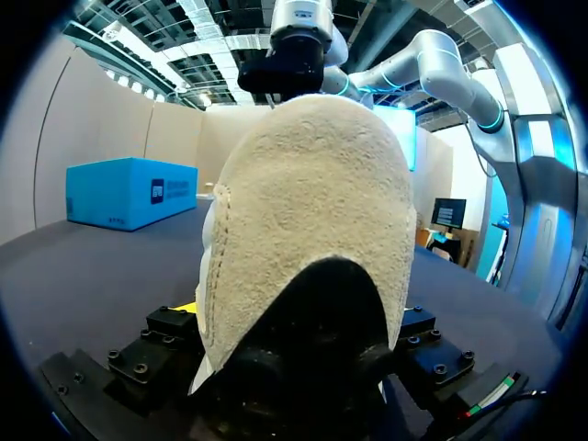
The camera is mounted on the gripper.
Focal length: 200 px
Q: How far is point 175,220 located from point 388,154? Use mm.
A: 462 millimeters
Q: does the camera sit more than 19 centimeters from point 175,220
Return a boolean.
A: True
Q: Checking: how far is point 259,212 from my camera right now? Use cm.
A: 6.2 centimeters
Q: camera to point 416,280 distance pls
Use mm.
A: 221 millimeters
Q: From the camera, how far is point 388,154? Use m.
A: 0.066 meters
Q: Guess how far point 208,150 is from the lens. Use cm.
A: 229.6 centimeters
